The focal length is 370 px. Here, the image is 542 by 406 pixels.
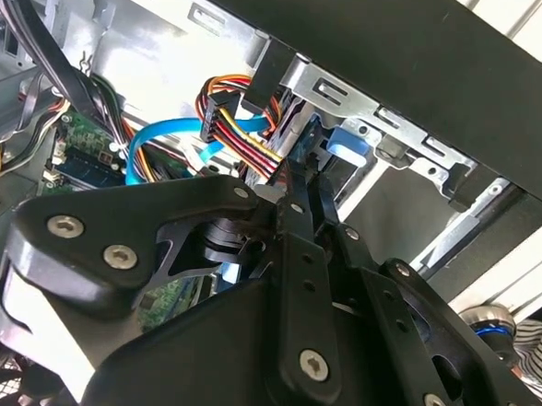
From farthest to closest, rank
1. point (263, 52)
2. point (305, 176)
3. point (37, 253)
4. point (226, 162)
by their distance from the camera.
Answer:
point (226, 162)
point (305, 176)
point (263, 52)
point (37, 253)

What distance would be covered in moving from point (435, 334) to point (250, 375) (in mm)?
63

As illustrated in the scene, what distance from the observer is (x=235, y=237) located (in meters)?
0.113

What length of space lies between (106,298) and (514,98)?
0.134 metres

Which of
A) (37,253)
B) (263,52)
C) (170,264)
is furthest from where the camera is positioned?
(263,52)

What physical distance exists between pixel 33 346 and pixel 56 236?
0.026m

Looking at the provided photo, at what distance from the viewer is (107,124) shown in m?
0.238

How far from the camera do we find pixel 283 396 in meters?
0.062

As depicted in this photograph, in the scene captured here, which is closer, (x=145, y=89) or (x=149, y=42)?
(x=149, y=42)

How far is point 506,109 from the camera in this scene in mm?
121

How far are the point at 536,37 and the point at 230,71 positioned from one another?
0.233m

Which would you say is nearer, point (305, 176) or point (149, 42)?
point (305, 176)

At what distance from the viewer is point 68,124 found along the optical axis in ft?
0.996

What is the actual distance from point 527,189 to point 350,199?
0.069 m

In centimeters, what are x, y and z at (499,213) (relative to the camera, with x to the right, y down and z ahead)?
(9.3, 0.4, 14.6)

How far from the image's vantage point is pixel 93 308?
0.227 ft

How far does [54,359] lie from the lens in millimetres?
71

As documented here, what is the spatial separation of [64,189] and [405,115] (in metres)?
0.318

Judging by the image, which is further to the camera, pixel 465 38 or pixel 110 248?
pixel 465 38

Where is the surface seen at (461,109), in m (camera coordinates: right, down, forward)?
(0.065, -0.032, 0.122)

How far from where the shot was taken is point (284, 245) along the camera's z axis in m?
0.096

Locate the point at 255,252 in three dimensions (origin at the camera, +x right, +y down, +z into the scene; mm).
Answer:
(-5, 16, 115)

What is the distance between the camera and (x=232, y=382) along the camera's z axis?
64 millimetres
